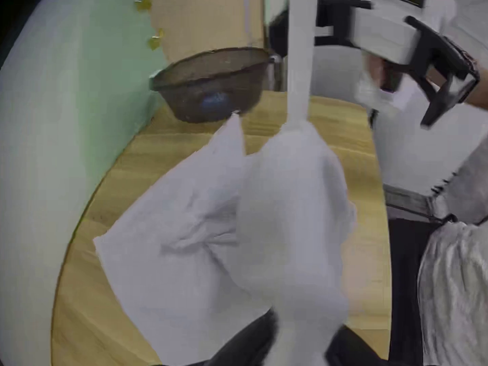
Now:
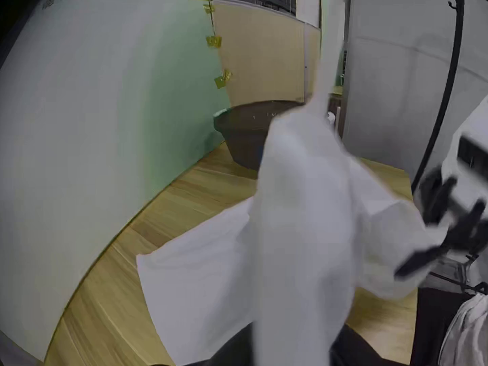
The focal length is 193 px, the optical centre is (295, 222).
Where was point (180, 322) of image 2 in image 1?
[153, 299]
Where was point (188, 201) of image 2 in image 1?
[136, 172]
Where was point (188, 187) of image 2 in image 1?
[135, 158]
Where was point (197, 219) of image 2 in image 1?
[148, 187]
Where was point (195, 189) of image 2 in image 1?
[142, 158]
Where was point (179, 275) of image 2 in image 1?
[142, 250]
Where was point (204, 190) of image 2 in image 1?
[151, 156]
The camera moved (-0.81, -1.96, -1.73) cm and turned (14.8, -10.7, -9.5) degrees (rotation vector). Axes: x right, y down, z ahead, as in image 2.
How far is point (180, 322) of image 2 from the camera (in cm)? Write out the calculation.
Same point in image 1: (153, 299)
Lens distortion: too large to triangulate
Estimated depth ≈ 26.0 cm
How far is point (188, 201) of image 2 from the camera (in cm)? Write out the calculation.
Same point in image 1: (136, 172)
Lens distortion: too large to triangulate
Estimated depth ≈ 47.8 cm
